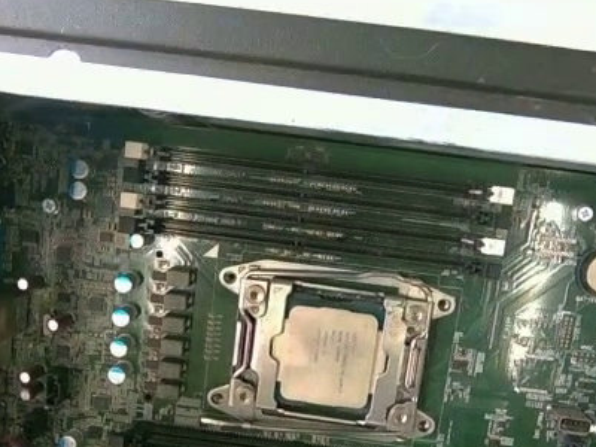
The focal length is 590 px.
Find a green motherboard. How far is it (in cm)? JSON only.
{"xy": [547, 355], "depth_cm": 26.3}
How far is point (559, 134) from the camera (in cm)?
10.3
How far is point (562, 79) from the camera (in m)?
0.101
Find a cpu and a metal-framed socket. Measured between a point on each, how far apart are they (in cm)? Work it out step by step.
Cpu: pixel (333, 358), depth ~ 25.8 cm
Metal-framed socket: pixel (254, 355), depth ~ 26.2 cm
Offset in the image plane ~ 3.5 cm
Depth offset = 26.2 - 25.8 = 0.4 cm
Total distance = sqrt(offset in the image plane**2 + depth offset**2) = sqrt(3.5**2 + 0.4**2) = 3.5 cm
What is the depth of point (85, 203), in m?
0.261
